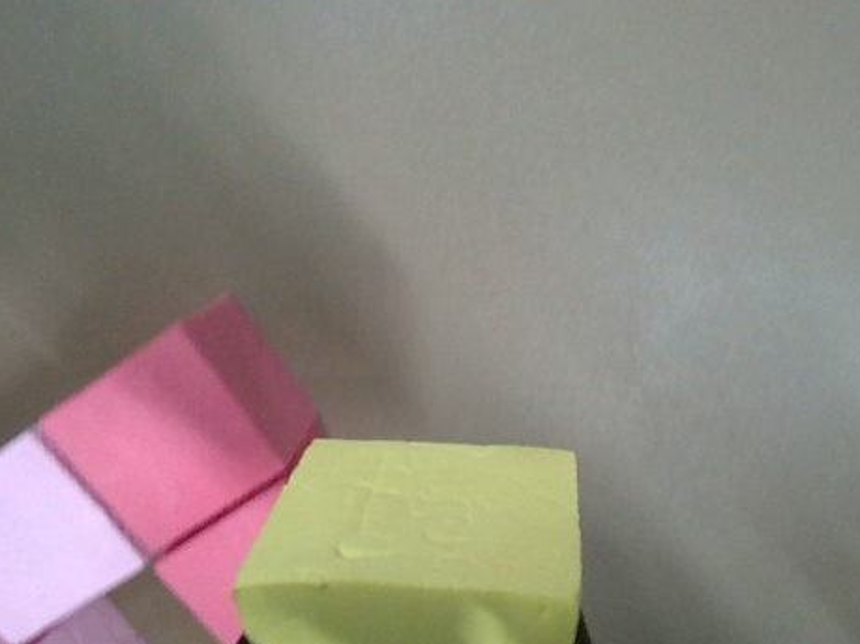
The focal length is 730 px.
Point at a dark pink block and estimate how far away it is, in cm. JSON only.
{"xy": [197, 420], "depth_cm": 24.0}
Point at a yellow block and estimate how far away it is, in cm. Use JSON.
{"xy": [407, 588], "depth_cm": 12.4}
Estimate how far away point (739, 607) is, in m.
0.334
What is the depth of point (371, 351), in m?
0.294
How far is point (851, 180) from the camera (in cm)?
27.9
